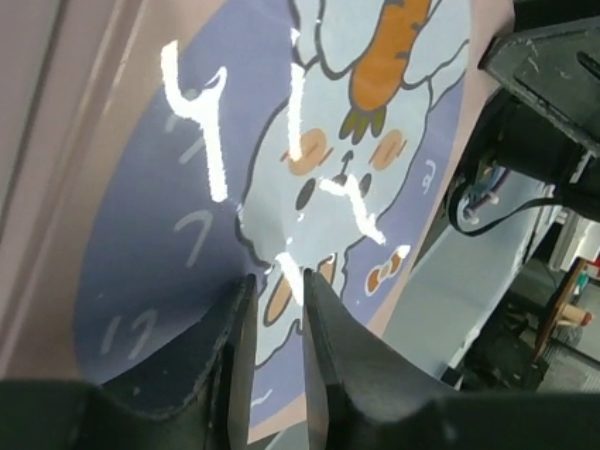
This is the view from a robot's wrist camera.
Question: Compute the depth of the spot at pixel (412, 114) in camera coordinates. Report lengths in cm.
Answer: Roughly 18.0 cm.

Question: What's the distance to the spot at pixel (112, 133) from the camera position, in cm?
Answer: The camera is 9.1 cm from the spot at pixel (112, 133).

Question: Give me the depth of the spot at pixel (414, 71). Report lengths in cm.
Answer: The spot at pixel (414, 71) sits about 16.8 cm away.

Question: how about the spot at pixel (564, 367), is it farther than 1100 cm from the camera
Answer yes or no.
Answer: No.

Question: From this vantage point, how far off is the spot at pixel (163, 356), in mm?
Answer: Its depth is about 88 mm.

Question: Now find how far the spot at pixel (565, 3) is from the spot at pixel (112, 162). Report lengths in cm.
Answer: Approximately 21.9 cm.

